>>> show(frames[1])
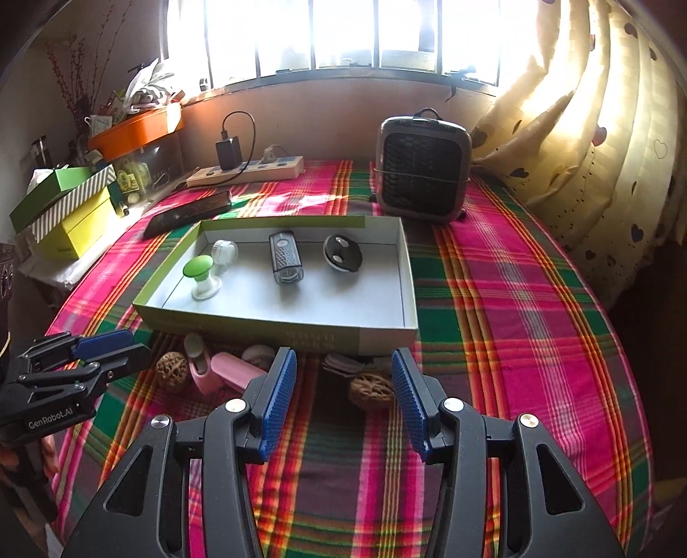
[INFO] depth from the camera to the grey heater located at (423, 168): 28 cm
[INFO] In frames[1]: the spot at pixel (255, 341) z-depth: 19 cm
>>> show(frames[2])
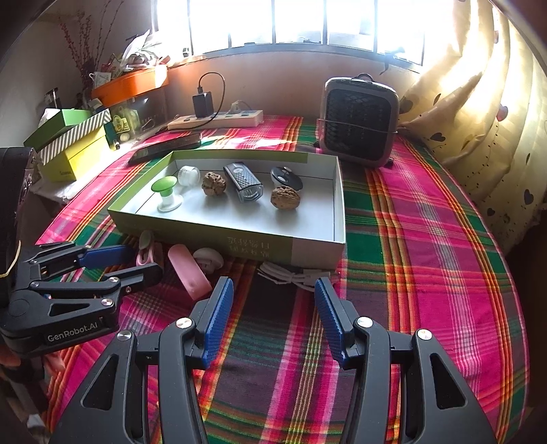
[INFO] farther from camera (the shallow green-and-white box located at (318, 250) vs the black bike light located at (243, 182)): the black bike light
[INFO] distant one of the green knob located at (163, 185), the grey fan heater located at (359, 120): the grey fan heater
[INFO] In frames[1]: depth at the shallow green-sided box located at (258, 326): 18 cm
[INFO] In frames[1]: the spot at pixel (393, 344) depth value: 18 cm
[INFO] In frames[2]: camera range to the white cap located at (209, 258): 16 cm
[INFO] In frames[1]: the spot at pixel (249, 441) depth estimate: 7 cm
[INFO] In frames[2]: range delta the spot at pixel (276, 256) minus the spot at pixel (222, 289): 6 cm
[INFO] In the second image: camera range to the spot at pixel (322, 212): 22 cm
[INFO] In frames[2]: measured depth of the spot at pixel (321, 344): 13 cm
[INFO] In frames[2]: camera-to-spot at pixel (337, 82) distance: 24 cm
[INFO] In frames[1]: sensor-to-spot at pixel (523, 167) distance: 42 cm
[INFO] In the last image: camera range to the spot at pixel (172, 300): 15 cm
